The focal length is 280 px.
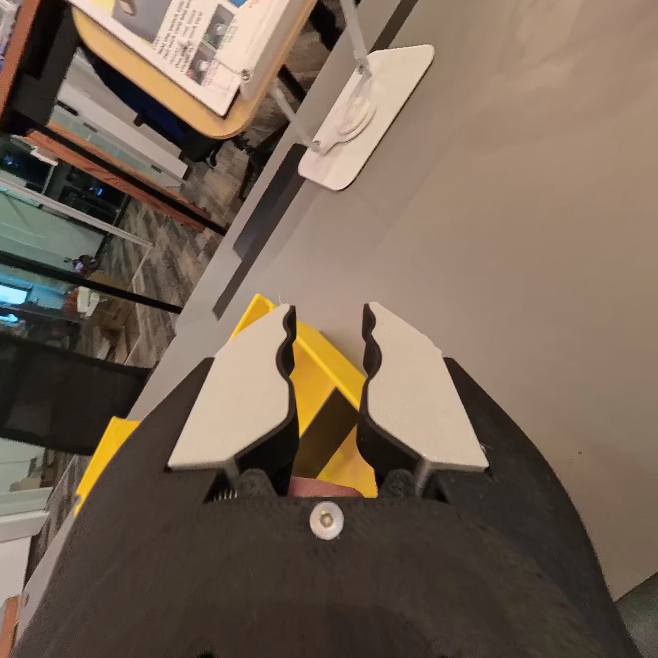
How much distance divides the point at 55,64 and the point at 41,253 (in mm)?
5089

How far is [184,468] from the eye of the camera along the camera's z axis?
0.061 m

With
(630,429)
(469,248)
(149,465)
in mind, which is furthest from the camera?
(469,248)

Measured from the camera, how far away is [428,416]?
2.84 inches

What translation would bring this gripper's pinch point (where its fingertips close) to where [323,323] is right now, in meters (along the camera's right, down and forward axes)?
(-0.008, 0.003, 0.241)

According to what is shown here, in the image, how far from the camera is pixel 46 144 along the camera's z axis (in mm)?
1827

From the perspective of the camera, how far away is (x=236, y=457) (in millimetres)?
63

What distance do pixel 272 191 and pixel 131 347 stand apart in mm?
3340

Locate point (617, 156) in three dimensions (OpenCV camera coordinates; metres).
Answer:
(0.232, -0.139, 0.222)

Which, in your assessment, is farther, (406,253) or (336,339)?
(336,339)

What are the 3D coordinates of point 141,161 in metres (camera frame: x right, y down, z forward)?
(-2.295, -2.043, 3.376)

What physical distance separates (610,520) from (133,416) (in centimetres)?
93.9

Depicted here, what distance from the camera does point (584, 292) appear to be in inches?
8.43

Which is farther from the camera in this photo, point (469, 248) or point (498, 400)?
point (469, 248)

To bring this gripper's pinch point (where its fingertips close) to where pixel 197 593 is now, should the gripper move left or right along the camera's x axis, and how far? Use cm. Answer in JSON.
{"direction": "left", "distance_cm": 2.0}

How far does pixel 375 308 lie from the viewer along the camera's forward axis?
4.70 inches

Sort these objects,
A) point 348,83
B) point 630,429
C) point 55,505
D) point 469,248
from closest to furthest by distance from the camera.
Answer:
1. point 630,429
2. point 469,248
3. point 348,83
4. point 55,505

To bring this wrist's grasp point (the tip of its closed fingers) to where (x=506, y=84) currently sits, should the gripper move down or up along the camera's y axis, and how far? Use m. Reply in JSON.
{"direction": "up", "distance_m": 0.255}

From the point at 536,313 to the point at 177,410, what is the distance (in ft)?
0.878

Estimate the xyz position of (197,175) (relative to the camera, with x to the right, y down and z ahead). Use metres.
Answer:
(-1.538, -1.795, 3.239)

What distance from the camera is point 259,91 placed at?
1.074 ft

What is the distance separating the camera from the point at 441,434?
68 millimetres

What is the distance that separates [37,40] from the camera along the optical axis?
101.8 cm

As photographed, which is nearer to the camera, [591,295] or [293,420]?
[293,420]

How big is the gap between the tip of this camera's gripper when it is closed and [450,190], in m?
0.261

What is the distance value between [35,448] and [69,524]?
16.181 feet

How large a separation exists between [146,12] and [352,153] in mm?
284
